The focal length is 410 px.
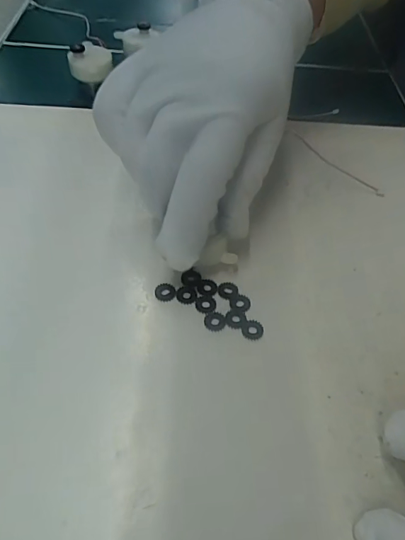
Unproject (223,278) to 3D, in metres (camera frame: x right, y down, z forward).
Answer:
(0.011, 0.006, 0.225)

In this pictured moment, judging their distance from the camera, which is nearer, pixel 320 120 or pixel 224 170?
pixel 224 170

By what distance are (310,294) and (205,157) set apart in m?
0.091

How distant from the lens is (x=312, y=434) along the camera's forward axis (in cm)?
17.2

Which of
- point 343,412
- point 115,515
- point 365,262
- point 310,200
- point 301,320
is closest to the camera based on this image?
point 115,515

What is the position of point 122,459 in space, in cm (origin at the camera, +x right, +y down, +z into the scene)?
(-3.3, 7.8, 16.2)

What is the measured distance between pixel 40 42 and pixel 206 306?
31.7 cm

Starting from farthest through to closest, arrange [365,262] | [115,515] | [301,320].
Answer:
[365,262], [301,320], [115,515]

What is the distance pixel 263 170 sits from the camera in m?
0.225

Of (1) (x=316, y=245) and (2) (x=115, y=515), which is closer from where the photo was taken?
(2) (x=115, y=515)

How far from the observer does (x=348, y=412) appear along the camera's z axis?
18.0 centimetres

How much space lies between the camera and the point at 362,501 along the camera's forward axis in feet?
0.512

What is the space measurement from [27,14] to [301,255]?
373mm

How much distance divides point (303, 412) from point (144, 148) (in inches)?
5.63

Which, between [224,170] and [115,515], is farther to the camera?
[224,170]

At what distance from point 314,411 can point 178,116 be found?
14.6 centimetres

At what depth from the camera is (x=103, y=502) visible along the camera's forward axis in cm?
15.1

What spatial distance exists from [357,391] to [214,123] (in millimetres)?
139

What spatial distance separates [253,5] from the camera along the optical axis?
0.222 meters

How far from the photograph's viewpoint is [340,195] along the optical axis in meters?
0.279

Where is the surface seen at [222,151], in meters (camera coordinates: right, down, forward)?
(0.009, -0.053, 0.196)

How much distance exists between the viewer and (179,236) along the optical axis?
20.1cm

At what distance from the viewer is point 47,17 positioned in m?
0.428
